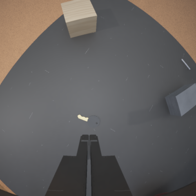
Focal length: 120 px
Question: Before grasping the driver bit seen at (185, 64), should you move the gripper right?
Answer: Yes.

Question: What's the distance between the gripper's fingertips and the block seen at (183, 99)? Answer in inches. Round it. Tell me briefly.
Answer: The block seen at (183, 99) sits 9 in from the gripper's fingertips.

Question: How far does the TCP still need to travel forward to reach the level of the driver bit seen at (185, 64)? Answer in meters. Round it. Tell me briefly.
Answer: The axial distance from the jaws to the driver bit seen at (185, 64) is 0.09 m.

